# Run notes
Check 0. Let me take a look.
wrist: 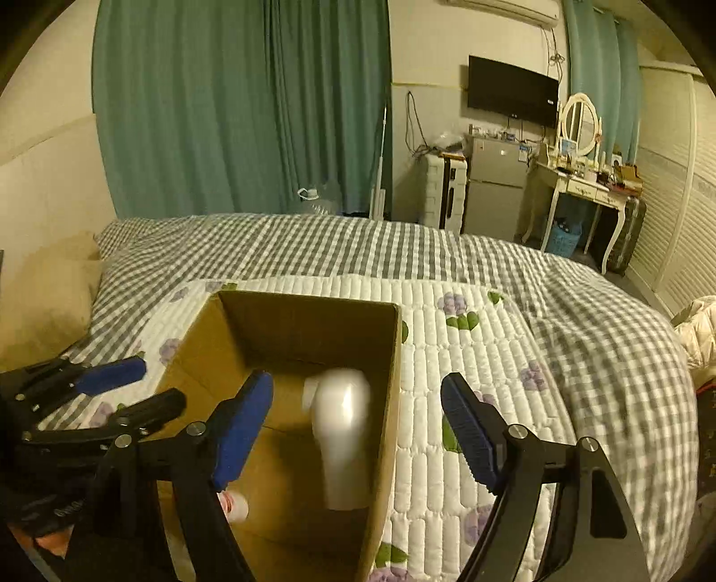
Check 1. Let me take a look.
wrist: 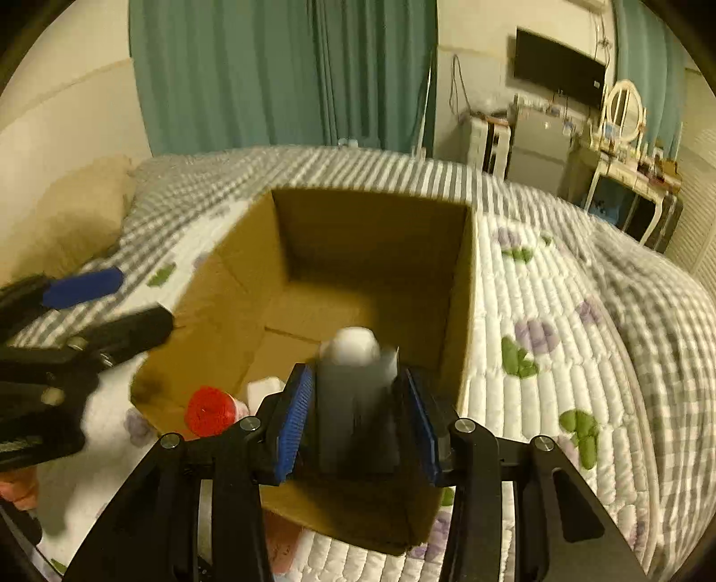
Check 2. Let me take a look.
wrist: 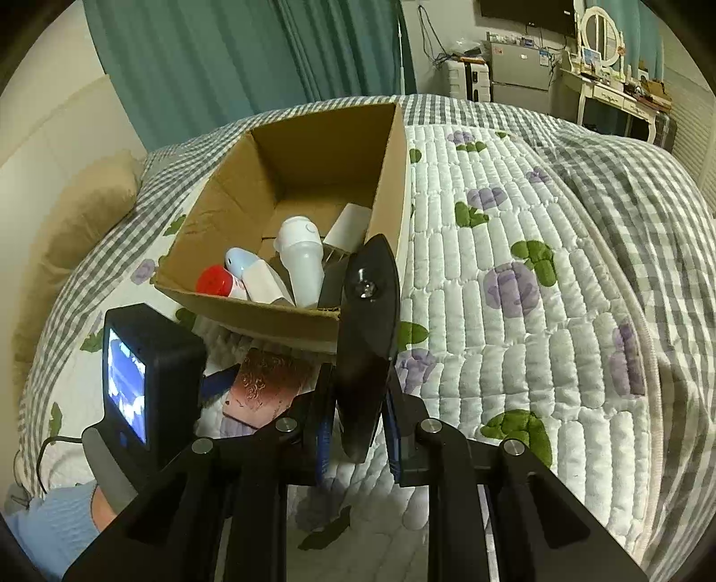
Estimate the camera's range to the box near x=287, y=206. 33.9 cm
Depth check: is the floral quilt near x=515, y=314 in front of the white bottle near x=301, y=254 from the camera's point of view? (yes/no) yes
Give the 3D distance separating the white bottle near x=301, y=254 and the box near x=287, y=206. 13.0 cm
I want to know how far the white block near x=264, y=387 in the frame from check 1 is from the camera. 18.6 cm
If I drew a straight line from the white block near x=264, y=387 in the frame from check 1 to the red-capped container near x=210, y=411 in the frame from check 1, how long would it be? 4.7 cm
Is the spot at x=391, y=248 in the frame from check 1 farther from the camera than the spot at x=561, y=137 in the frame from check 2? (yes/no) no
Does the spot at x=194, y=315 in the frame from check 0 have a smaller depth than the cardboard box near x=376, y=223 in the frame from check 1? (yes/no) no
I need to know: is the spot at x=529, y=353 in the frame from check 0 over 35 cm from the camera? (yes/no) no
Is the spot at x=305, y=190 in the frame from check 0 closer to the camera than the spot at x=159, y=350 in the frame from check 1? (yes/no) no
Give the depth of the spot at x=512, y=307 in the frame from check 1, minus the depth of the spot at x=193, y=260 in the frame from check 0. -21.6 cm
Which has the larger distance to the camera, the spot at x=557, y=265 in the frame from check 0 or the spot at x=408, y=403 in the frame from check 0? the spot at x=557, y=265 in the frame from check 0
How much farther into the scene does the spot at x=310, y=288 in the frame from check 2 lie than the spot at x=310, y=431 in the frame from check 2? 16.2 cm
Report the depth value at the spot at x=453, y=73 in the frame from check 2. 116.9 cm
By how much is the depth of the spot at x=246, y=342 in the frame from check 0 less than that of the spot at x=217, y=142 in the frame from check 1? 77.0 cm
